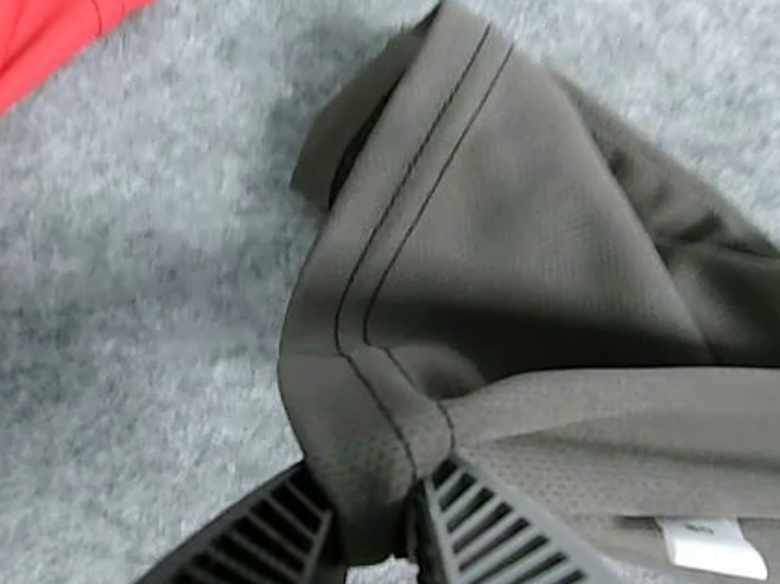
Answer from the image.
Tell me the distance between the camera and the olive shirt.
A. 0.090 m
B. 0.020 m
C. 0.190 m
D. 0.042 m
C

How wide does the small white label measure (metres)?
0.011 m

If I drew a straight line from the olive shirt located at (566, 274) to the small white label located at (712, 547), how long would it be?
A. 0.034 m
B. 0.067 m
C. 0.135 m
B

